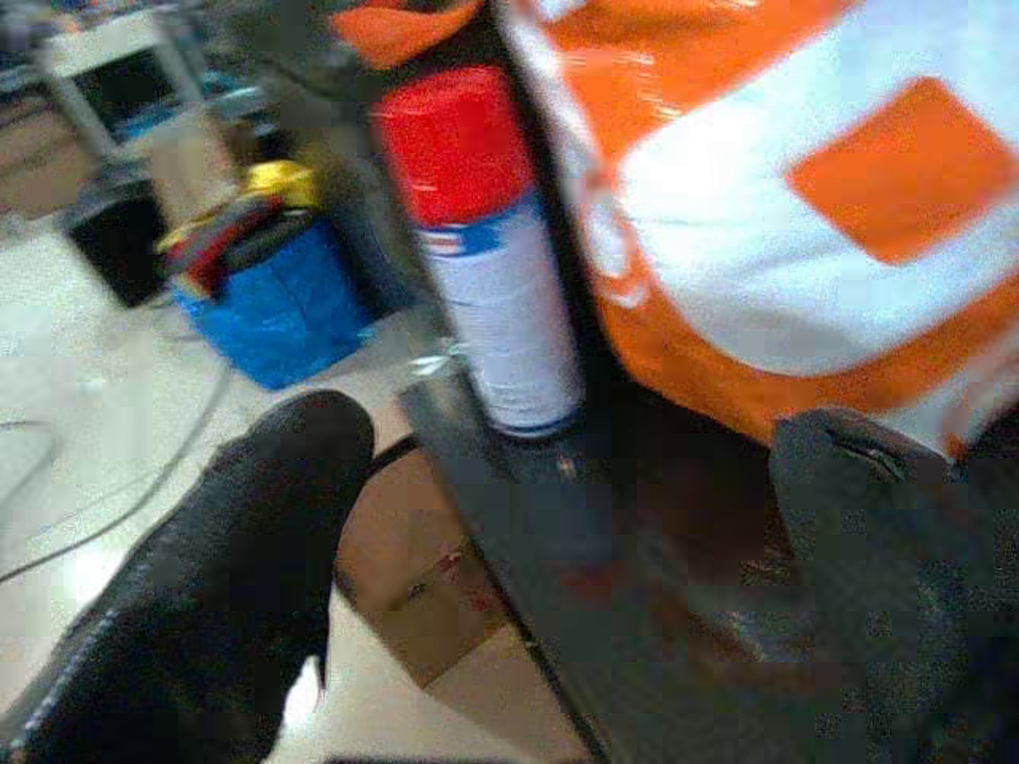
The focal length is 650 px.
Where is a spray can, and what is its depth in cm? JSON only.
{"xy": [448, 128], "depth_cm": 26.8}
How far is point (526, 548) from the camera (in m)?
0.347
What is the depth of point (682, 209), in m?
0.237
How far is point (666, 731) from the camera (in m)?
0.265
